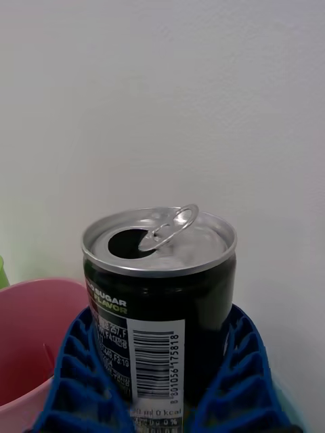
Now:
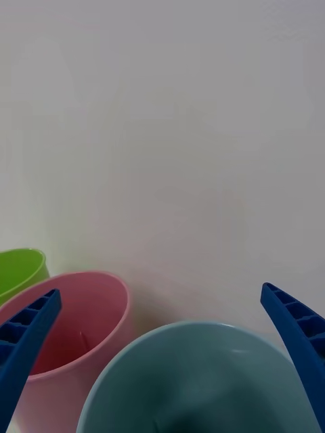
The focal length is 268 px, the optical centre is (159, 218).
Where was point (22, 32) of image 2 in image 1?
out of view
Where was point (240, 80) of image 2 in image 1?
[222, 75]
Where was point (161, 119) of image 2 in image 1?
[135, 113]
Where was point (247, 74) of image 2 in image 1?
[231, 68]
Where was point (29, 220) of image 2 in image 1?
out of view
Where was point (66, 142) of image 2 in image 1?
[29, 134]
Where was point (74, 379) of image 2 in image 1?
[35, 408]
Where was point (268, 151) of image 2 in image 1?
[251, 153]
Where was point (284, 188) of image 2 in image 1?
[267, 194]
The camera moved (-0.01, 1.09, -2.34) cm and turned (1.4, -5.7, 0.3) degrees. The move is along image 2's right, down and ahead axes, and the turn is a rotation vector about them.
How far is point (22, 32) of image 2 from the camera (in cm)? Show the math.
Same point in image 1: out of view, so can't triangulate
Estimated depth ≈ 34.8 cm
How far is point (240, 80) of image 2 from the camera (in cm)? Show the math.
Same point in image 1: (222, 75)
Lens distortion: small
Corrected for the turn = (222, 75) rotated by (-1.4, 5.7, -0.3) degrees = (249, 79)
Disparity in x = 249 − 240 = 9 px, too small to triangulate
Estimated depth ≈ 22.2 cm
